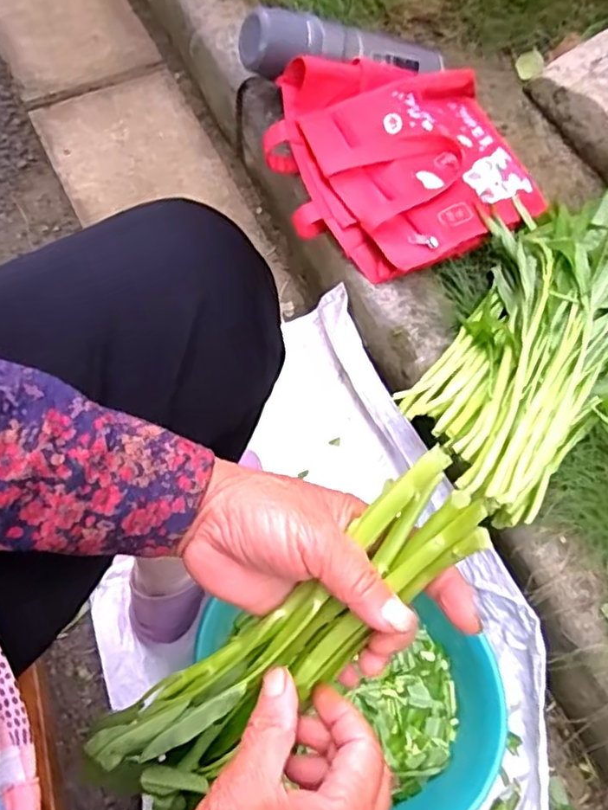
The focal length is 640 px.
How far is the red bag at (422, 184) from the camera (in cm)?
77.4
